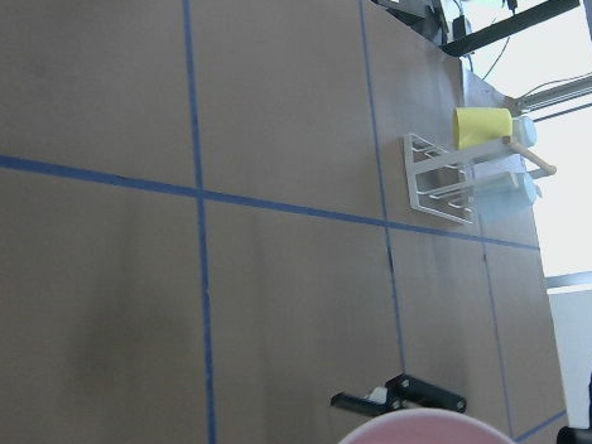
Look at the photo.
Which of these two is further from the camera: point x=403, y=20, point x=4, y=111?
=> point x=403, y=20
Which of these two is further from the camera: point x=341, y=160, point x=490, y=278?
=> point x=490, y=278
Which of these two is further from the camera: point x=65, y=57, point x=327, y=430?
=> point x=327, y=430
